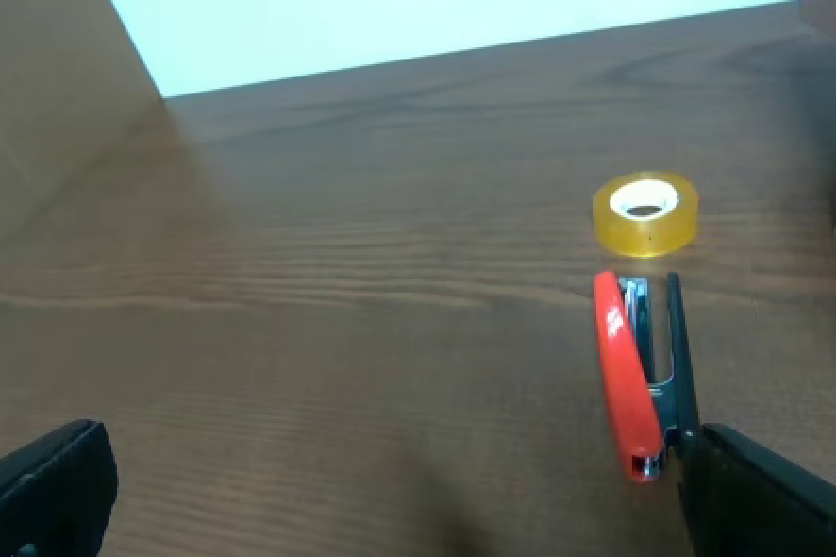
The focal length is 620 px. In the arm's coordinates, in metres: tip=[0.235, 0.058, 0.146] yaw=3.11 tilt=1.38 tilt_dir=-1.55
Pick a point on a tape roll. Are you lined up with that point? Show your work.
Tape roll: at (646, 202)
Going straight down, the gripper lands: below the image
Gap right in the image: about 0.109 m
Gap up in the image: about 0.231 m
Image right, in the arm's axes = (cos(yaw), sin(yaw)) = (cos(3.11), sin(3.11)) = (-1.000, 0.032)
Image up, in the arm's axes = (-sin(yaw), cos(yaw)) = (-0.032, -1.000)
Move = gap right * image right + gap up * image up = 0.109 * (-1.000, 0.032) + 0.231 * (-0.032, -1.000) = (-0.116, -0.228) m
Target = tip + move = (0.235, 0.058) + (-0.116, -0.228) = (0.119, -0.170) m
Length of the move = sqrt((-0.116)^2 + (-0.228)^2) = 0.256 m
Lined up (within 0.02 m)? 0.256 >= 0.02, so no
